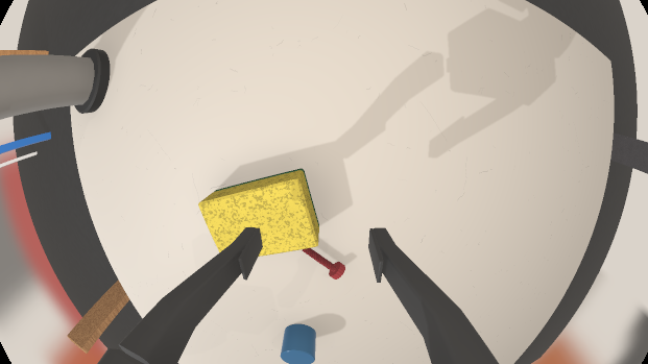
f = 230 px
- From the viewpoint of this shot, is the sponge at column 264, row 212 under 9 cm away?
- no
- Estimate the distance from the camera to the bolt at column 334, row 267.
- 22.7 cm
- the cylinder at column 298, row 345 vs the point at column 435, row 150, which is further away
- the cylinder at column 298, row 345
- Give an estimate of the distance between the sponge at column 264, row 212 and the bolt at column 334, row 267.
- 10.0 cm
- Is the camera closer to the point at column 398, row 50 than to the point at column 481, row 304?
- yes
